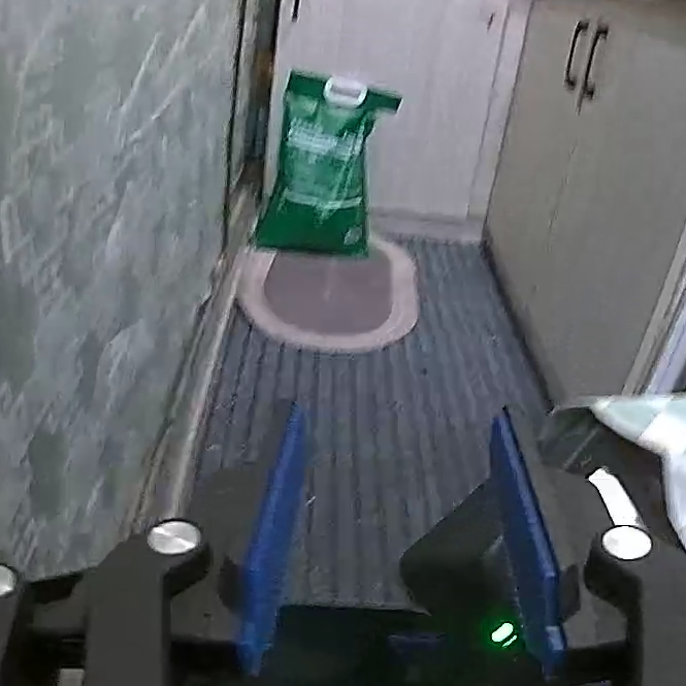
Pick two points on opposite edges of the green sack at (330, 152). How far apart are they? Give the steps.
True size ≈ 42.0 cm
Edge pixels: (309, 252), (346, 79)
Size in pixels = √((346 − 309)² + (252 − 79)²) = 177 px
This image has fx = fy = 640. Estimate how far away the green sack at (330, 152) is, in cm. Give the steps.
Depth = focal length × true size / size in pixels = 640 × 42.0 / 177 = 151.9 cm
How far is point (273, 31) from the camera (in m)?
1.484
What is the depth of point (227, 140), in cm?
104.0
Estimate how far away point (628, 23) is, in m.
0.919
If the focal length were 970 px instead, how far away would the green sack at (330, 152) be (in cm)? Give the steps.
Depth = focal length × true size / size in pixels = 970 × 42.0 / 177 = 230.2 cm
